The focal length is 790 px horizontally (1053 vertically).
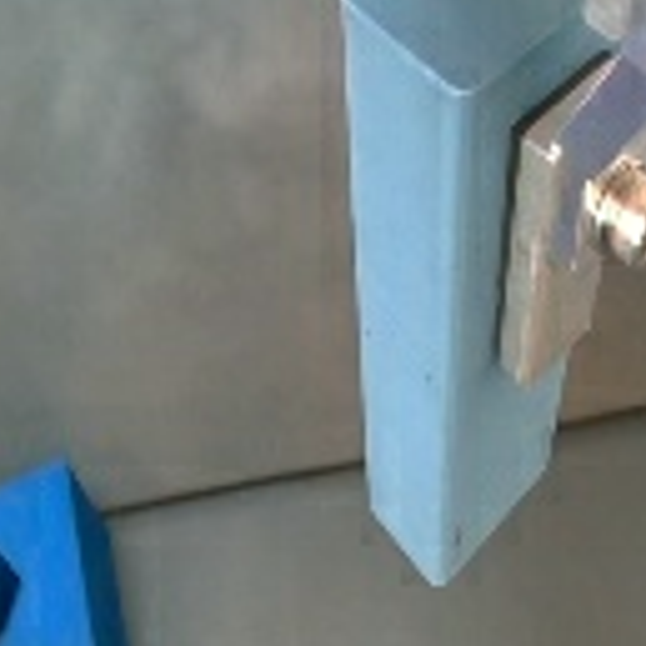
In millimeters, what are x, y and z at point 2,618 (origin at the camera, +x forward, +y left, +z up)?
(379, 149, -105)

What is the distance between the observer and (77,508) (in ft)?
1.195

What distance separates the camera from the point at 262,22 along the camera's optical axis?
376 millimetres

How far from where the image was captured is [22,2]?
0.384 meters

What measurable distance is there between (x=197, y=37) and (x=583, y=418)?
23.0 cm

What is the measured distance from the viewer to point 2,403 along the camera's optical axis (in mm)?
404

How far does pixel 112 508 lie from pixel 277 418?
92 millimetres

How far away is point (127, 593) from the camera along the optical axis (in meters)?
0.388

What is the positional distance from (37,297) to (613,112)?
328 mm

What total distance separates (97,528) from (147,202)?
11.9 cm

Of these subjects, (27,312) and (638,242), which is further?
(27,312)

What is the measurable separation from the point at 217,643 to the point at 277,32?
21.4 centimetres

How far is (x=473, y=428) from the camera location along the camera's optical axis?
15.9 cm

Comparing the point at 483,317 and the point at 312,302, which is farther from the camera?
the point at 312,302

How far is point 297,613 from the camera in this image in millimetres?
366

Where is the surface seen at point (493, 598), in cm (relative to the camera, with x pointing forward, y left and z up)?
(35.1, -7.9, -9.6)

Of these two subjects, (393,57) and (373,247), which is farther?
(373,247)

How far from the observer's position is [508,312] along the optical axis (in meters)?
0.143

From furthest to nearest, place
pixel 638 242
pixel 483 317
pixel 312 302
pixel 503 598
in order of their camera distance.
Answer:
pixel 312 302 → pixel 503 598 → pixel 483 317 → pixel 638 242

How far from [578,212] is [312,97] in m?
0.261

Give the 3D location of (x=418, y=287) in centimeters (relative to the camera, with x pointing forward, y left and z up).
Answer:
(14.6, -1.8, 0.5)

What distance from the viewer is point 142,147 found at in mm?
386

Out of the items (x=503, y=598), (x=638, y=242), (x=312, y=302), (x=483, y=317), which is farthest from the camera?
(x=312, y=302)
